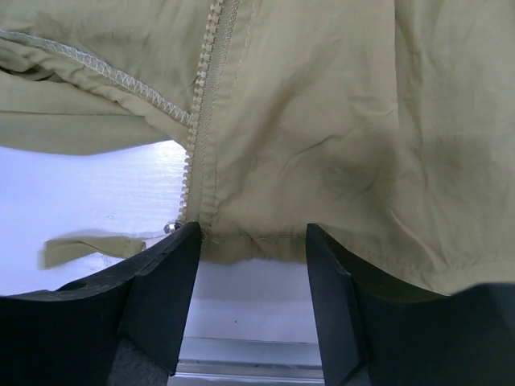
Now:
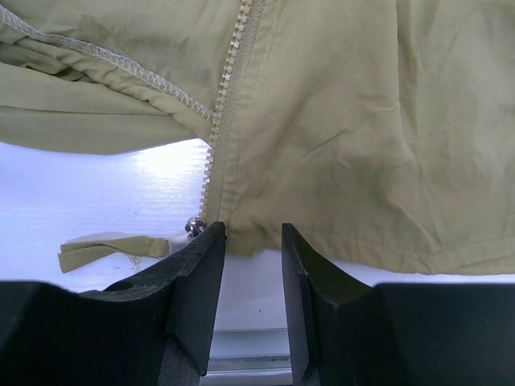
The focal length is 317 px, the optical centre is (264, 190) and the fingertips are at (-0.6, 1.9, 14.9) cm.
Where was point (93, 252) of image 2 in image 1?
[74, 249]
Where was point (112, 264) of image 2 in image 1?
[88, 265]
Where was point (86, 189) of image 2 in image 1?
[62, 189]
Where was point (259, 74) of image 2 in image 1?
[237, 71]
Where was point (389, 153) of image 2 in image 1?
[384, 162]
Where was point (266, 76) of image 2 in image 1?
[245, 74]
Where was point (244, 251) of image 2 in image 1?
[226, 257]
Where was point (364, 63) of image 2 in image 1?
[357, 58]
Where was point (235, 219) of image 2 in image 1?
[216, 224]
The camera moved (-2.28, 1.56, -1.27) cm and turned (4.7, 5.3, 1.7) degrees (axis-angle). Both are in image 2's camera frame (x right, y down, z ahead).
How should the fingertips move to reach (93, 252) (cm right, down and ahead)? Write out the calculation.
Same point in image 1: (74, 249)
Lens distortion: small
Without the rotation = (74, 249) rotated by (-4.7, -5.3, -1.7) degrees = (30, 288)
Disparity in x = 30 - 93 = -63 px
Pixels from centre = 30 - 264 = -234 px
Depth = (focal length × move right - pixels from centre × move ahead) / disparity = (317 × (-2.28) - (-234) × (-1.27)) / (-63) = (-722.76 - 297.18) / (-63) = -1019.94 / (-63) = 16.2 cm
Right of the camera = (x - centre x) × depth / focal length = (93 - 264) × 16.2 / 317 = -8.7 cm
Down from the camera = (y - centre y) × depth / focal length = (252 - 190) × 16.2 / 317 = 3.2 cm
From the fingertips = (right, down, depth) - fingertips = (-8.7, 3.2, 16.2) - (-0.6, 1.9, 14.9) = (-8.1, 1.3, 1.3) cm
Between the fingers? no
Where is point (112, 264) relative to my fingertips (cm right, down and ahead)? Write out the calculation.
Same point in image 1: (88, 265)
Lens distortion: small
Without the rotation = (88, 265) rotated by (-4.7, -5.3, -1.7) degrees = (45, 305)
Disparity in x = 45 - 112 = -67 px
Pixels from centre = 45 - 264 = -219 px
Depth = (focal length × move right - pixels from centre × move ahead) / disparity = (317 × (-2.28) - (-219) × (-1.27)) / (-67) = (-722.76 - 278.13) / (-67) = -1000.89 / (-67) = 14.9 cm
Right of the camera = (x - centre x) × depth / focal length = (112 - 264) × 14.9 / 317 = -7.1 cm
Down from the camera = (y - centre y) × depth / focal length = (264 - 190) × 14.9 / 317 = 3.5 cm
From the fingertips = (right, down, depth) - fingertips = (-7.1, 3.5, 14.9) - (-0.6, 1.9, 14.9) = (-6.5, 1.6, 0.0) cm
Between the fingers? no
